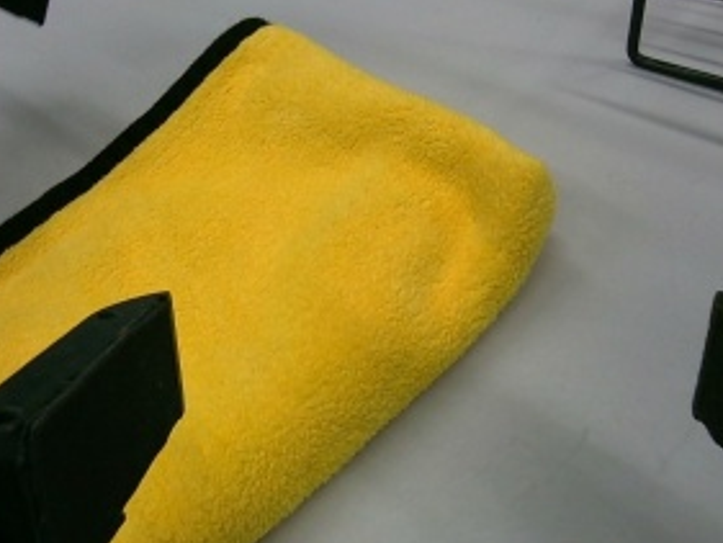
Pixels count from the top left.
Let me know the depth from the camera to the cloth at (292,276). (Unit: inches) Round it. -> approx. 7in
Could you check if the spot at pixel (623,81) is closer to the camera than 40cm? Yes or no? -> yes
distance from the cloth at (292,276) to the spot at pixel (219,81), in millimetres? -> approx. 95mm
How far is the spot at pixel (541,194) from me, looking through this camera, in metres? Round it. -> approx. 0.15m
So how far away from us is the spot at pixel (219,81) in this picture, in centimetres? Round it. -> approx. 21cm
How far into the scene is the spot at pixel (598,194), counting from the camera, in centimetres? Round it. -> approx. 18cm
